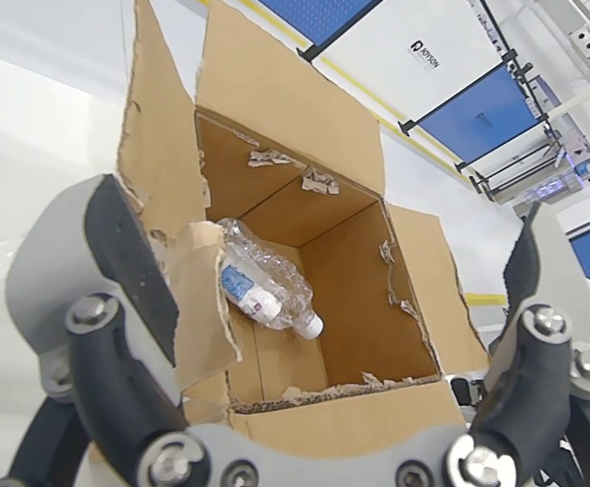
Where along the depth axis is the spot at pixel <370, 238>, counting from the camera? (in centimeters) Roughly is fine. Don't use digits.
fifty-five centimetres
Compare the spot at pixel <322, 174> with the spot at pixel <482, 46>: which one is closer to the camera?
the spot at pixel <322, 174>
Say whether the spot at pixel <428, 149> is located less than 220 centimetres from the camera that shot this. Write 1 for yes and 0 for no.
0
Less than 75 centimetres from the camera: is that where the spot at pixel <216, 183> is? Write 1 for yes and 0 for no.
1
